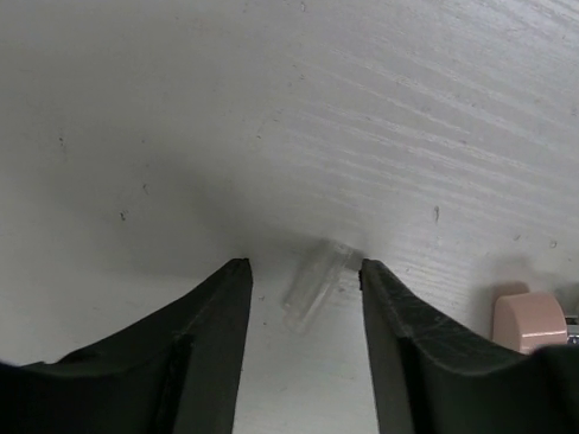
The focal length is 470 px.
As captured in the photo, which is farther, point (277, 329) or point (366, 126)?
point (277, 329)

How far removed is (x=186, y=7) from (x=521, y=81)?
9.4cm

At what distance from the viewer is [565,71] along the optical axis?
0.127m

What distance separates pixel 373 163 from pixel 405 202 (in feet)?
0.054

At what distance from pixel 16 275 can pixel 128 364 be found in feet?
0.343

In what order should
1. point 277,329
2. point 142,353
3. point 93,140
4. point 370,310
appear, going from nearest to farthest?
point 142,353 < point 370,310 < point 93,140 < point 277,329

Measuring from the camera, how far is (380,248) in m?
0.149

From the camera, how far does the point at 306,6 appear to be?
4.78 inches

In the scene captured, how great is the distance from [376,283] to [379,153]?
0.137ft

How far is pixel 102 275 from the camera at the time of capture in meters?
0.152

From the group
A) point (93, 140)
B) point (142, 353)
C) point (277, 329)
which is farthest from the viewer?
point (277, 329)

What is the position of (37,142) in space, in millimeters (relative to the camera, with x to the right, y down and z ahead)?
(-71, -21, 136)

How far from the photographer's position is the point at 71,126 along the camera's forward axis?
0.439ft

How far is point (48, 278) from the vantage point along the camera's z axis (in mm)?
152

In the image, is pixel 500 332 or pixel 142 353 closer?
pixel 142 353

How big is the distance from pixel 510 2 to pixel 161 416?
0.419 ft

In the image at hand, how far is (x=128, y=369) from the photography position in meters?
0.062

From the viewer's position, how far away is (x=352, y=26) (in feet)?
0.404

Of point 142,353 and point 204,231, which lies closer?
point 142,353

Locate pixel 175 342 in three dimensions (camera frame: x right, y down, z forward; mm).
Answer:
(-20, 22, 82)

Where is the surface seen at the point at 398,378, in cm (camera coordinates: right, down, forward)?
(1.8, 2.6, 7.4)

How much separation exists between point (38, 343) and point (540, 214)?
0.565ft

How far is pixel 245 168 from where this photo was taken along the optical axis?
0.454 feet
